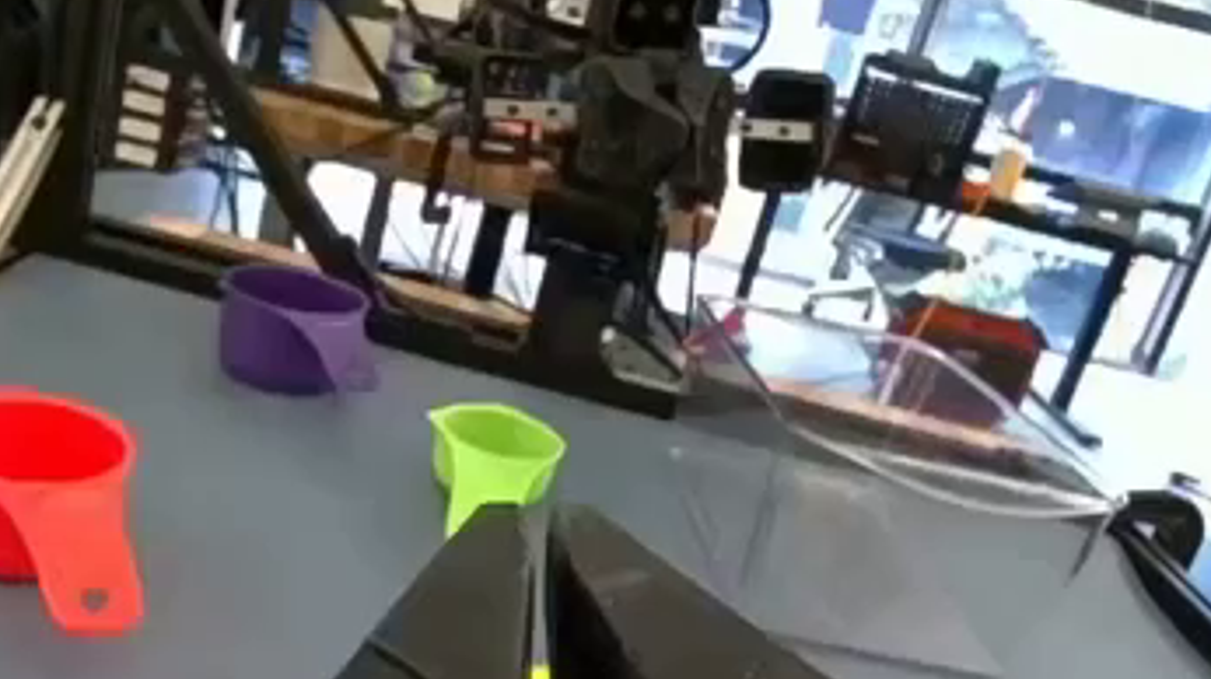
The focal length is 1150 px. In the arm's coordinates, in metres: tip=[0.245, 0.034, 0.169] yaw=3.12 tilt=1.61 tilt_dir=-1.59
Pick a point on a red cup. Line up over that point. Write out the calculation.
Red cup: pixel (26, 453)
Where the gripper would land: below the image
Offset right in the image ≈ -0.148 m
Offset up in the image ≈ 0.331 m
Image right, in the arm's axes = (cos(yaw), sin(yaw)) = (cos(3.12), sin(3.12)) = (-1.000, 0.022)
Image up, in the arm's axes = (-sin(yaw), cos(yaw)) = (-0.022, -1.000)
Move = offset right × image right + offset up × image up = -0.148 × (-1.000, 0.022) + 0.331 × (-0.022, -1.000) = (0.141, -0.334) m
New position = tip + move = (0.245, 0.034) + (0.141, -0.334) = (0.386, -0.300) m
Distance to move = √(0.141² + (-0.334)²) = 0.363 m
Lined up before the move (within 0.02 m)? 0.363 ≥ 0.02, so no
